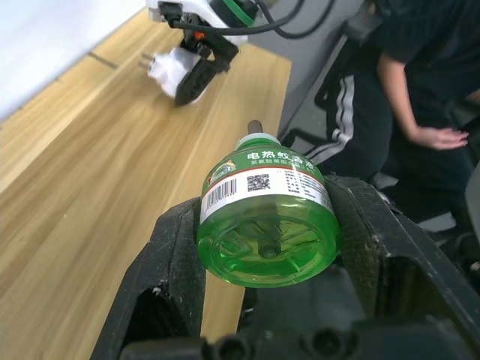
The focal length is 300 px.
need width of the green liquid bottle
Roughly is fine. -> Approximately 0.04 m
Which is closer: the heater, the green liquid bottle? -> The green liquid bottle
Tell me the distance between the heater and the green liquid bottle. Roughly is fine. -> Approximately 0.29 m
